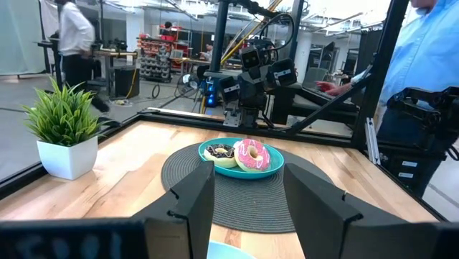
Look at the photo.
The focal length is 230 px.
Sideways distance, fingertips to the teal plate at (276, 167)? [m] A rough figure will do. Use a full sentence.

The left-right offset of the teal plate at (276, 167) with respect to the end effector is 0.08 m to the right.

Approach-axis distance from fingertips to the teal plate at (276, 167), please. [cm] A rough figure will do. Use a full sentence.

Depth-wise, along the approach, the teal plate at (276, 167) lies in front of the fingers by 34 cm.

